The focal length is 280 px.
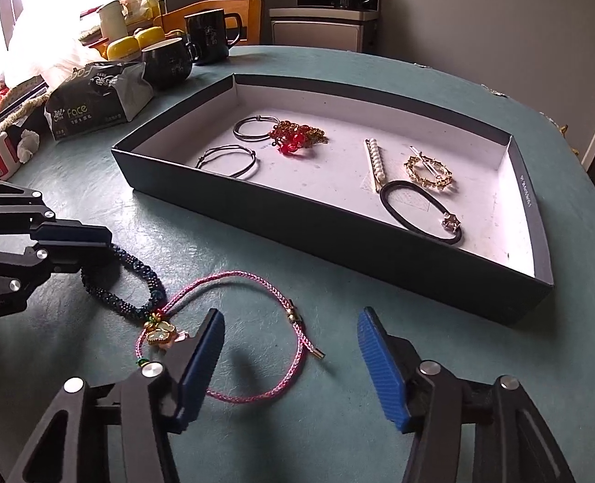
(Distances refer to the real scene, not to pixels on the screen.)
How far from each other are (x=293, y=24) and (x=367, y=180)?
110.3 cm

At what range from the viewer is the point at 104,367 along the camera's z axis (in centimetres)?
11.3

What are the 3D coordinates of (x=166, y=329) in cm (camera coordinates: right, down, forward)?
(-6.5, 4.4, 12.5)

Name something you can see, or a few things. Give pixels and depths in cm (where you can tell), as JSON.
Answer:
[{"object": "pink cord bracelet", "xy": [246, 339]}, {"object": "black hair tie", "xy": [421, 213]}, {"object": "gold openwork brooch", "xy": [428, 172], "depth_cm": 20.5}, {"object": "pearl hair clip", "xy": [377, 165], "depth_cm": 20.3}]

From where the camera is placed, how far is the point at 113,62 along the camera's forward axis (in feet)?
0.89

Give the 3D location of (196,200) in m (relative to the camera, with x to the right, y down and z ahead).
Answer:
(-0.064, -0.026, 0.172)

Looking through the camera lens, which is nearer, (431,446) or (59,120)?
(431,446)

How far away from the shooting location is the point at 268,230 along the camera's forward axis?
16.0 cm

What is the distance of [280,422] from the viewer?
102mm

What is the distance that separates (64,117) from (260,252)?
0.39m

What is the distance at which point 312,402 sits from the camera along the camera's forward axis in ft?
0.35

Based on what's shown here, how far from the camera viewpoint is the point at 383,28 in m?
1.04

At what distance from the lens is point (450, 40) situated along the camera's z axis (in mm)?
930

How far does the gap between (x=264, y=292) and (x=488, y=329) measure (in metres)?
0.12

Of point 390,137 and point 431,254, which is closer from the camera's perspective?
point 431,254

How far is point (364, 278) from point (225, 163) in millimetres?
143

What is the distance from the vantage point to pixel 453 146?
22.5cm

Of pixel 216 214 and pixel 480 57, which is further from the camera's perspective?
pixel 480 57
